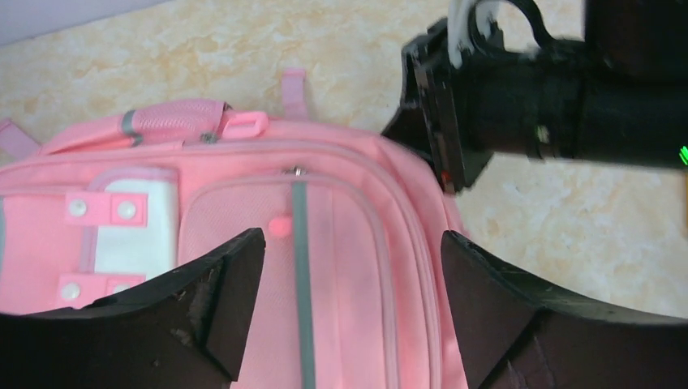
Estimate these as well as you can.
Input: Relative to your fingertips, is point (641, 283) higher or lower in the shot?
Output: Lower.
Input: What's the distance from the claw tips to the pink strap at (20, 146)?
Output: 0.425 m.
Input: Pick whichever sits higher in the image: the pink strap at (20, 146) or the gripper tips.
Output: The pink strap at (20, 146).
